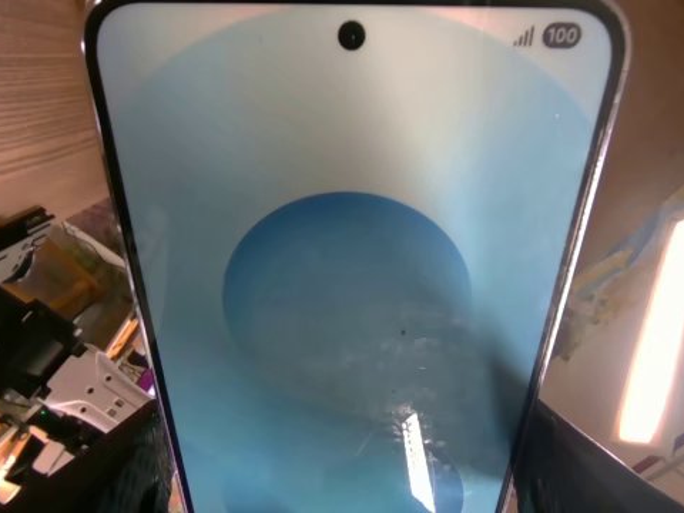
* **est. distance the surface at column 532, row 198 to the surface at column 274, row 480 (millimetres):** 74
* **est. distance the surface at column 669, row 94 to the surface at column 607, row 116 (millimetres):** 911
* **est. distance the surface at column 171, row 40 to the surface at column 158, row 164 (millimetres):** 18
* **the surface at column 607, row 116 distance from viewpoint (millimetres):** 65
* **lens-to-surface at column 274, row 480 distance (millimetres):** 94
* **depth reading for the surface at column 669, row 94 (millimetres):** 770
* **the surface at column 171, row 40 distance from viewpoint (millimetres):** 64
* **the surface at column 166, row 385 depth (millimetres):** 87
